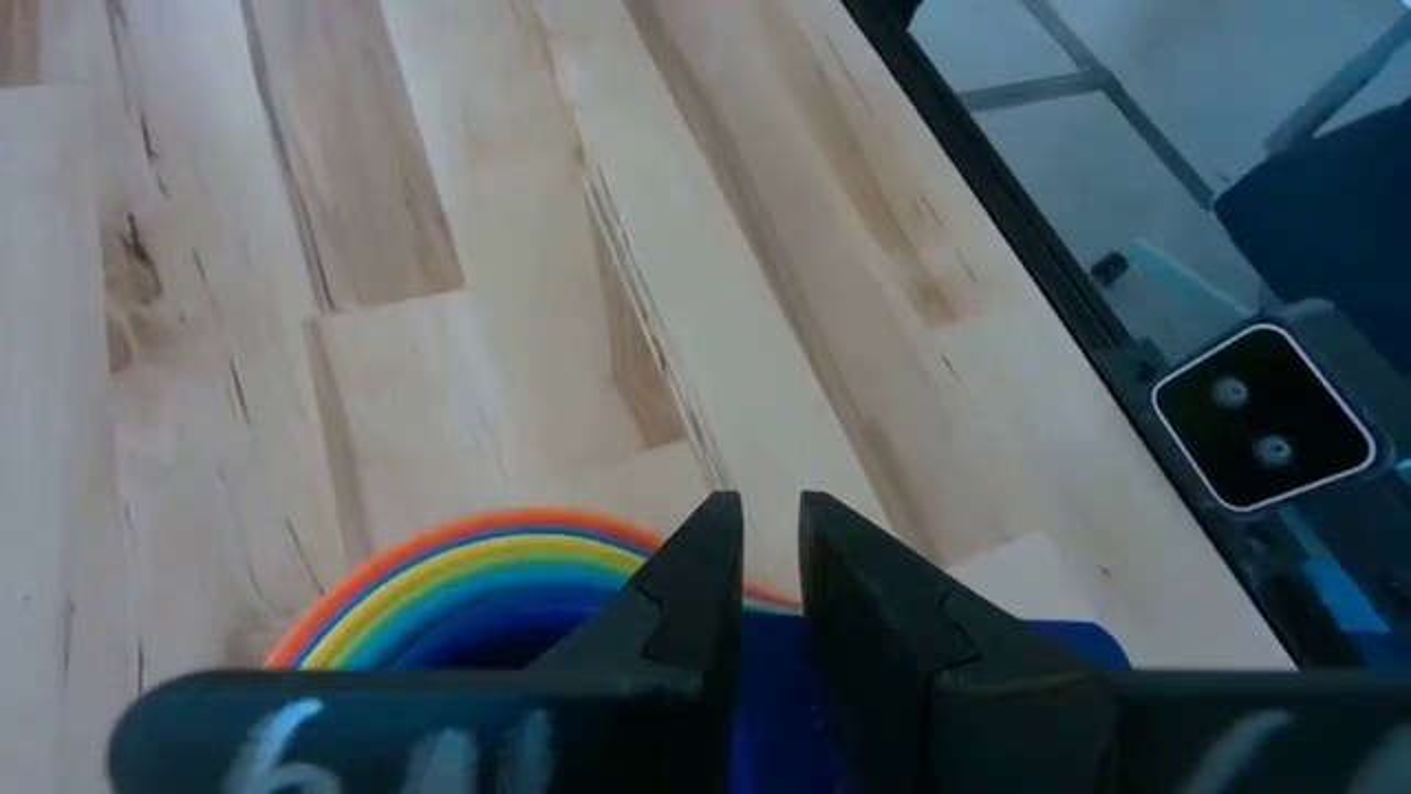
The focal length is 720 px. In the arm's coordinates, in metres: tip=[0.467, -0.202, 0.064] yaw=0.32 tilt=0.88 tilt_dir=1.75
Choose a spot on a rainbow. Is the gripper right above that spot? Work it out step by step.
Rainbow: pixel (508, 572)
Going straight down, the gripper lands at: (702, 633)
Offset right in the picture ~ -0.039 m
Offset up in the picture ~ -0.007 m, ignoring height (the point only appears above the landing spot because of the viewpoint)
Picture right, in the arm's axes = (cos(yaw), sin(yaw)) = (cos(0.32), sin(0.32)) = (0.949, 0.315)
Picture up, in the arm's axes = (-sin(yaw), cos(yaw)) = (-0.315, 0.949)
Move = offset right * picture right + offset up * picture up = -0.039 * (0.949, 0.315) + (-0.007) * (-0.315, 0.949) = (-0.035, -0.019) m
Target = tip + move = (0.467, -0.202) + (-0.035, -0.019) = (0.432, -0.221) m
Distance to move = sqrt((-0.035)**2 + (-0.019)**2) = 0.040 m
Lined up (within 0.02 m)? 0.040 >= 0.02, so no
